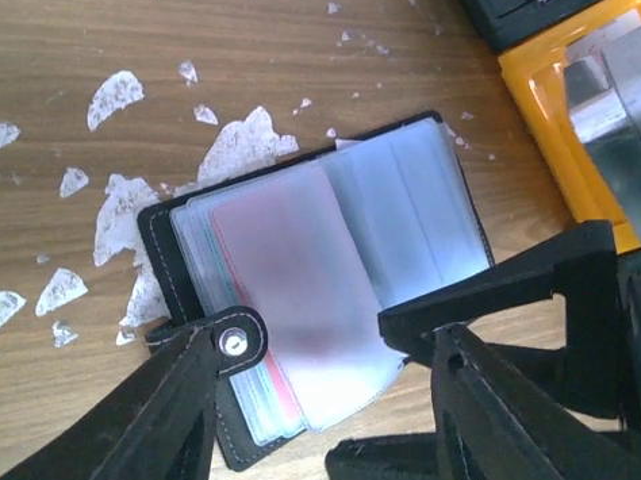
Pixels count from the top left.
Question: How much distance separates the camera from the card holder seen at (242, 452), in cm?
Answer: approximately 19.6 centimeters

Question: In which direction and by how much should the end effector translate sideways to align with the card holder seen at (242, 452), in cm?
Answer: left by 2.9 centimeters

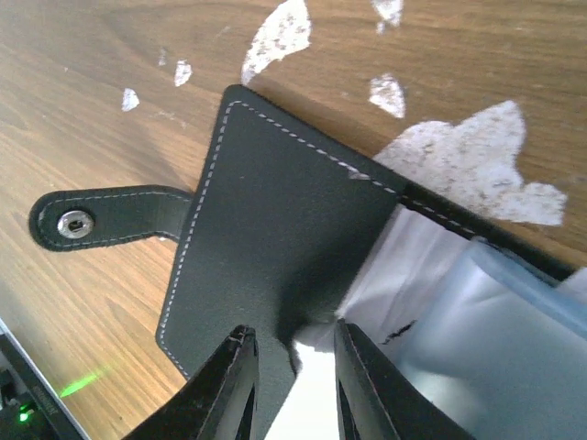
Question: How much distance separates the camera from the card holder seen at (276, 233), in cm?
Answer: approximately 9.8 centimeters

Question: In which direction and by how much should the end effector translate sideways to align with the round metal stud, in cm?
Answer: left by 6.8 centimeters

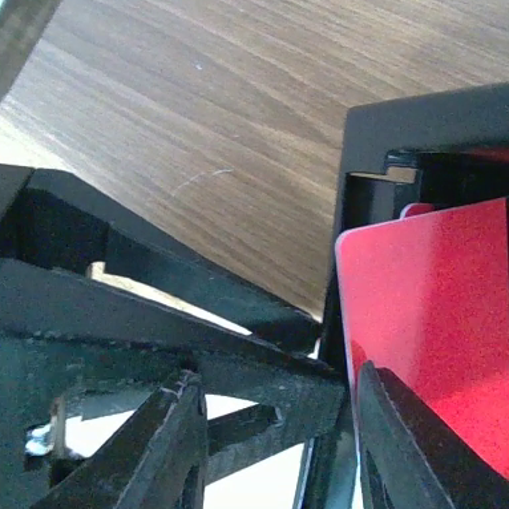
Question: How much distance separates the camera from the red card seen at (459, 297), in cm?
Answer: approximately 9.6 centimeters

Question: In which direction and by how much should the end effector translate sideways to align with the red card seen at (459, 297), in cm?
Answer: right by 3.3 centimeters

